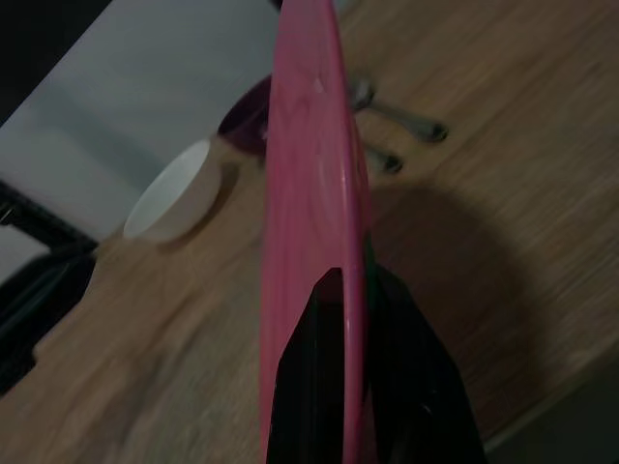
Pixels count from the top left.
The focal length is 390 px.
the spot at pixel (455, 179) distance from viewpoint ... 22.9 centimeters.
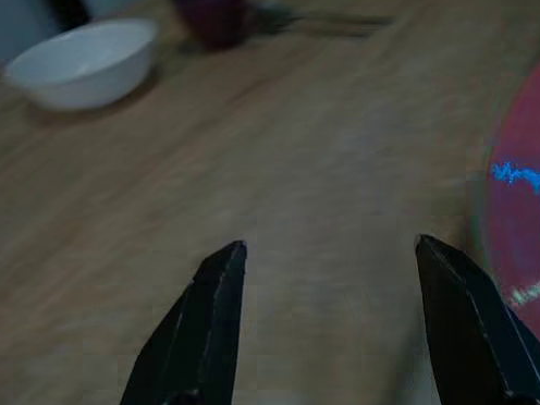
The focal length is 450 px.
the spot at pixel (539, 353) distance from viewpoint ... 6.8 centimeters.
